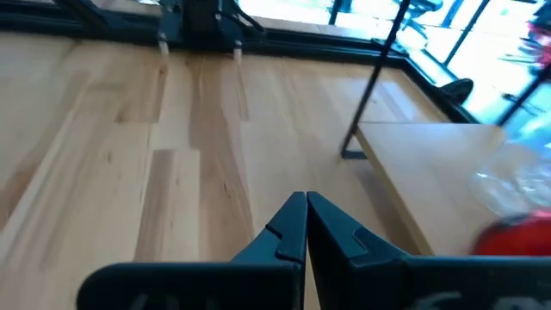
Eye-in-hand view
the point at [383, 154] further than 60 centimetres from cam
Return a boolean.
False

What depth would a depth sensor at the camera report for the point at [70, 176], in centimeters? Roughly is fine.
23

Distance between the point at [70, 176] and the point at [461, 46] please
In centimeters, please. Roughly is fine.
395

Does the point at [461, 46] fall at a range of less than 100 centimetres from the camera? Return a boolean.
False

